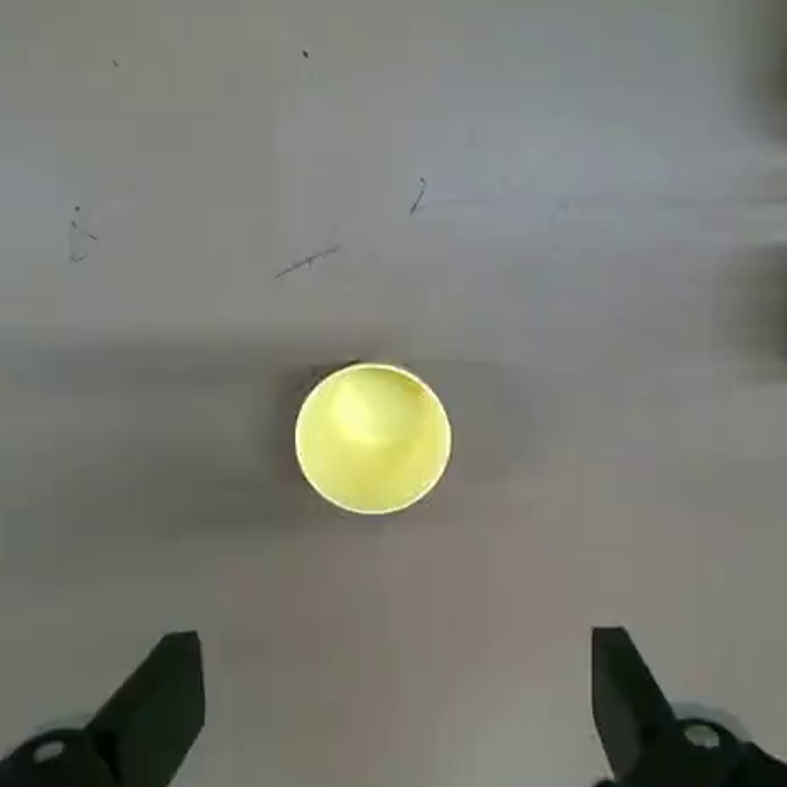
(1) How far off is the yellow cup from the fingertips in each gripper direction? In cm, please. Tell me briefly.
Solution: Should be 3 cm left, 1 cm up and 23 cm forward.
